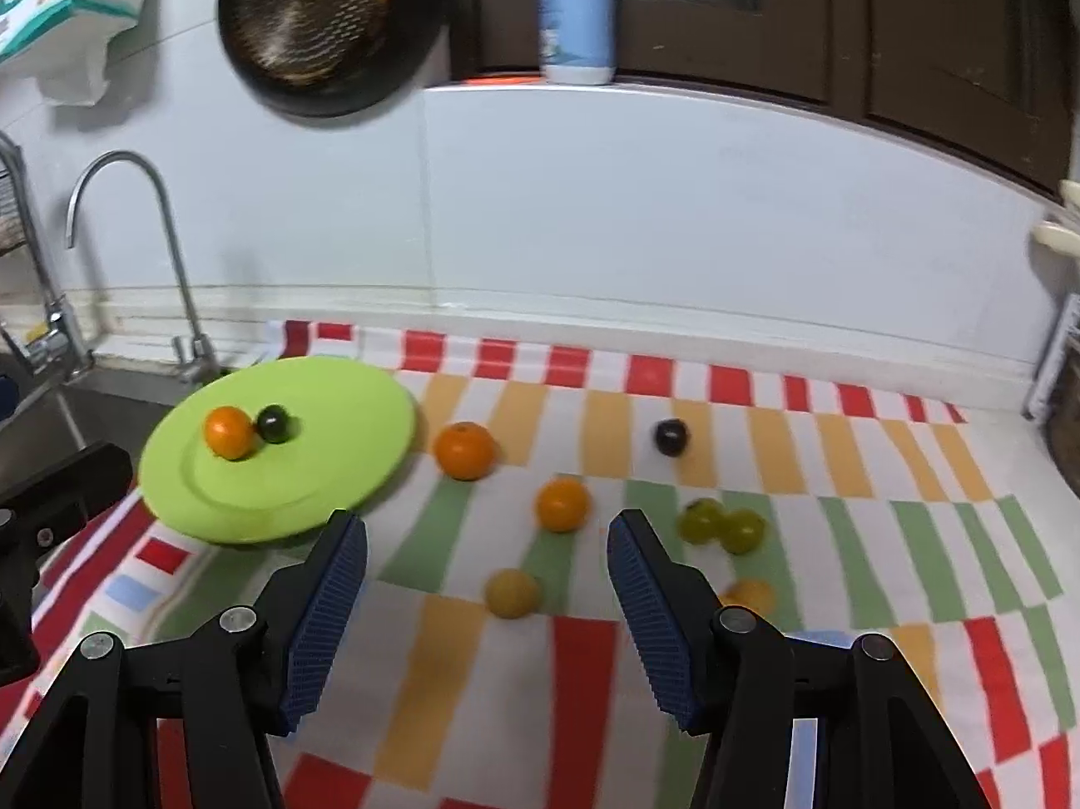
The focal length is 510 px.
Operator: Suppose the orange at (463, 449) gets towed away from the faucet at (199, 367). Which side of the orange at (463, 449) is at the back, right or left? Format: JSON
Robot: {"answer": "left"}
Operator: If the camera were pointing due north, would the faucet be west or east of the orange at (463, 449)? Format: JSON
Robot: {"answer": "west"}
